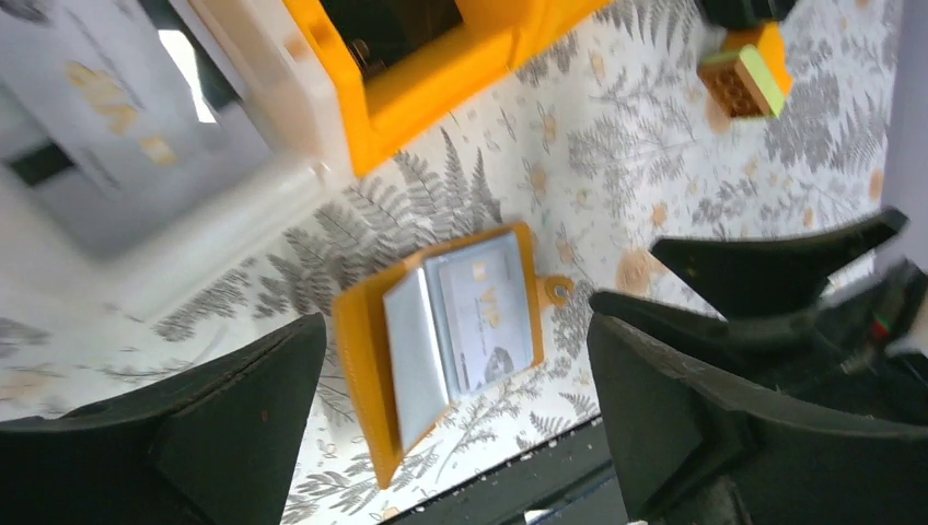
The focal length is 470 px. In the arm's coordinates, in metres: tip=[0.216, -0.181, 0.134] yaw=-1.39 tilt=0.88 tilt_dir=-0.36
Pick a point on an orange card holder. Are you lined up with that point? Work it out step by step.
Orange card holder: at (359, 316)
Where the gripper would land if it went straight down: (365, 283)
Gap right in the image: about -0.005 m
Gap up in the image: about -0.014 m
Image right, in the arm's axes = (cos(yaw), sin(yaw)) = (cos(-1.39), sin(-1.39)) = (0.180, -0.984)
Image up, in the arm's axes = (-sin(yaw), cos(yaw)) = (0.984, 0.180)
Move = gap right * image right + gap up * image up = -0.005 * (0.180, -0.984) + (-0.014) * (0.984, 0.180) = (-0.015, 0.002) m
Goal = tip + move = (0.216, -0.181) + (-0.015, 0.002) = (0.201, -0.179) m
Length of the move = sqrt((-0.015)^2 + 0.002^2) = 0.015 m
Lined up (within 0.02 m)? 0.015 < 0.02, so yes
